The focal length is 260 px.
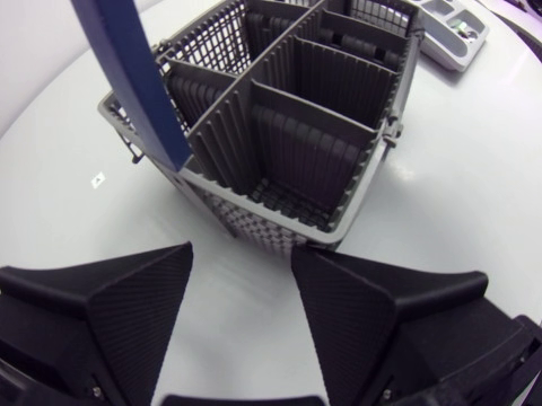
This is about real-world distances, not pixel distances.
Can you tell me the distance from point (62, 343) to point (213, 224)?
0.183 meters

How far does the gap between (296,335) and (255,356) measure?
0.115 feet

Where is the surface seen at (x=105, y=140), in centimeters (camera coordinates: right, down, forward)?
(-20.3, -7.5, 26.1)

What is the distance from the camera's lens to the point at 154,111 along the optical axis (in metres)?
0.070

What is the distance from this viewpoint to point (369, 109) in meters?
0.172

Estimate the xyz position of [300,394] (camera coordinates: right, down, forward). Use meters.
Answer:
(0.028, 0.148, 0.157)

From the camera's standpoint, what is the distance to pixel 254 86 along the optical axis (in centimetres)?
13.9

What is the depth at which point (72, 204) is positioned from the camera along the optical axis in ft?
0.758

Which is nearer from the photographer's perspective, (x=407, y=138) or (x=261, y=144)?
(x=261, y=144)

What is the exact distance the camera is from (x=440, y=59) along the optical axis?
0.832 ft

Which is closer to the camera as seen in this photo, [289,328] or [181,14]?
[289,328]

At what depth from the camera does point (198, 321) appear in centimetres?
18.3

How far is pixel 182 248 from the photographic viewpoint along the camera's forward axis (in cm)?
9.6

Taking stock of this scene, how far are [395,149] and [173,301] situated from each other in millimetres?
230

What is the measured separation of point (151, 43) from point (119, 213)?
30.8cm

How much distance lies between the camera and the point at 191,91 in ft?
0.513

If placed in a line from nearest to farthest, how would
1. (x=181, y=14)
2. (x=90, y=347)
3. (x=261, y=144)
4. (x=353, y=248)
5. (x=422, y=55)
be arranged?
(x=90, y=347), (x=261, y=144), (x=353, y=248), (x=422, y=55), (x=181, y=14)

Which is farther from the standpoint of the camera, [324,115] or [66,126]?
[66,126]

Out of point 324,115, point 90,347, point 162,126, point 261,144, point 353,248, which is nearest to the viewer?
point 90,347

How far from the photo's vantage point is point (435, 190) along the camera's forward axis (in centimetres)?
20.8

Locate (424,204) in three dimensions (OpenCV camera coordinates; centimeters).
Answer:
(14.0, 0.4, 20.4)

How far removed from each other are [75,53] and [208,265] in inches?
21.72

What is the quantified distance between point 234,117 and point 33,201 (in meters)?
0.323
